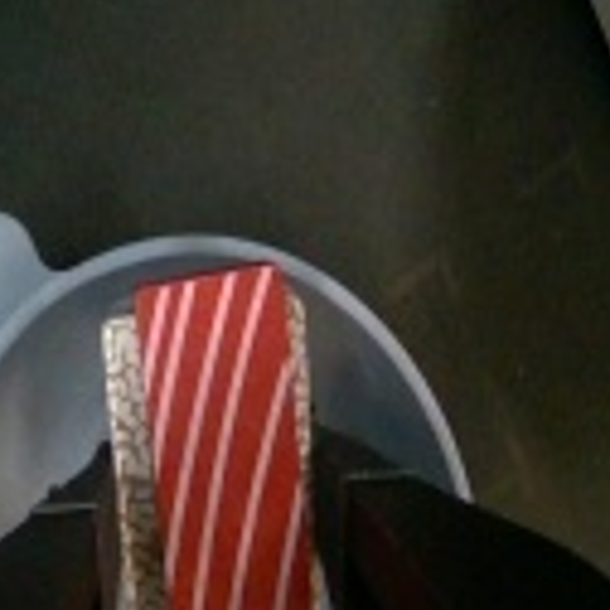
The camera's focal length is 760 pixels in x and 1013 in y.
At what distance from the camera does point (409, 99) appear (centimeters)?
The depth is 20.0 cm.
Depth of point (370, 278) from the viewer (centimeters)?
Close to 20.0 cm.
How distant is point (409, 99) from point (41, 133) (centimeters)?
Roughly 9.4 cm in a straight line.
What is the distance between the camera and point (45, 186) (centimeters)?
Around 19.1 cm.
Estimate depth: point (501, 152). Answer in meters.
Approximately 0.203 m.
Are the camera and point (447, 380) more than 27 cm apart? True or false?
False
